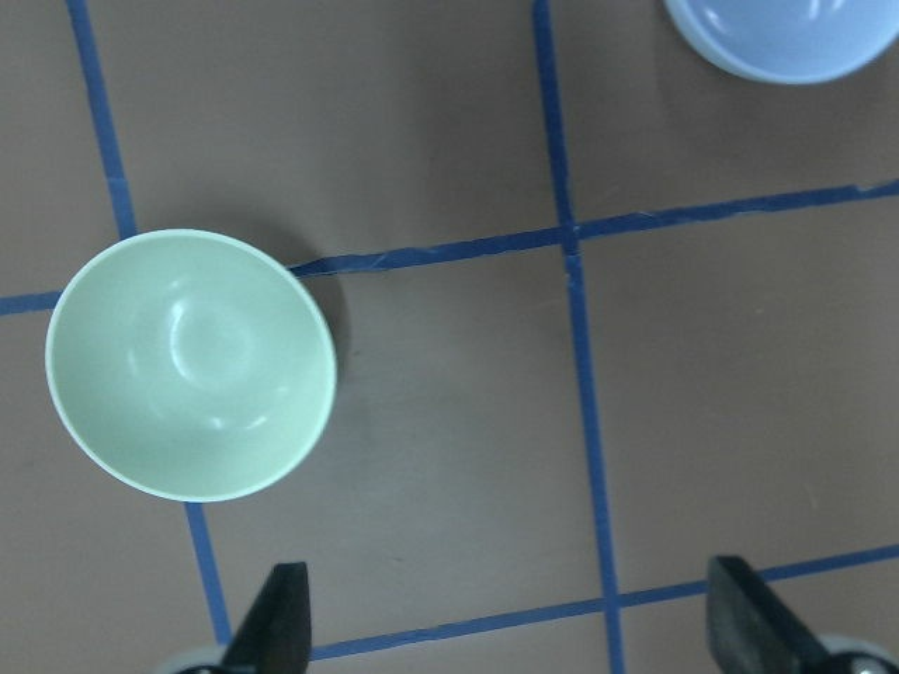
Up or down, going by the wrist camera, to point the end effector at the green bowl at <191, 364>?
Go up to aim at the green bowl at <191, 364>.

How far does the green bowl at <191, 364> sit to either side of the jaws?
My estimate is 6.2in to the left.

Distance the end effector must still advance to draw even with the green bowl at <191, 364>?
Approx. 7.9in.

